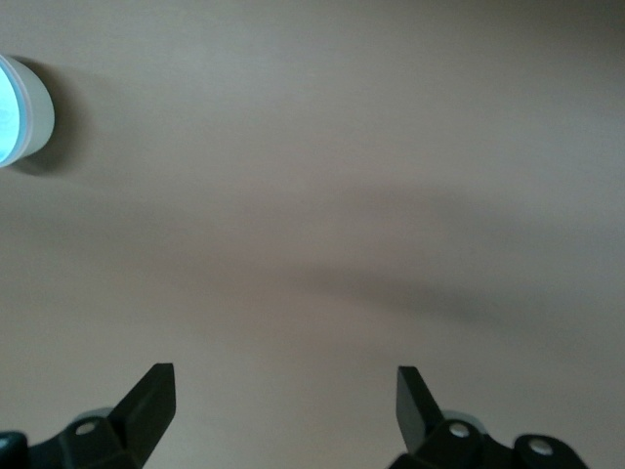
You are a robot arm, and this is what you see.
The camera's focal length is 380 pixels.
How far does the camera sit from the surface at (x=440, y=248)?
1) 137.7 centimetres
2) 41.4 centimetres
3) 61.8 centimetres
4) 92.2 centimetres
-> 2
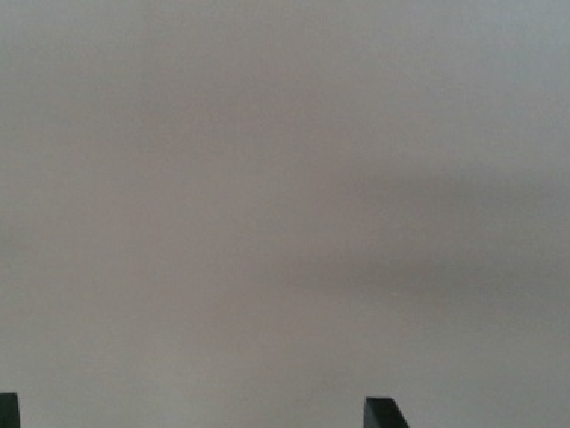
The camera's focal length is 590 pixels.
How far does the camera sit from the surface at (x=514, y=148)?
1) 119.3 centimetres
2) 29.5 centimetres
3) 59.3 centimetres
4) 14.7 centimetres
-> 3
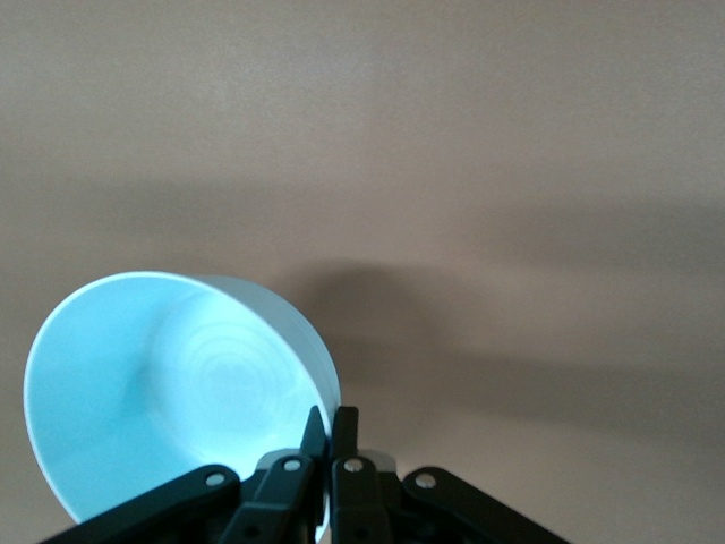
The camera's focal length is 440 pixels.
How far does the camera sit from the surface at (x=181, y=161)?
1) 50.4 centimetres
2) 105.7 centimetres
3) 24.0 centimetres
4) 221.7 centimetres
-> 3
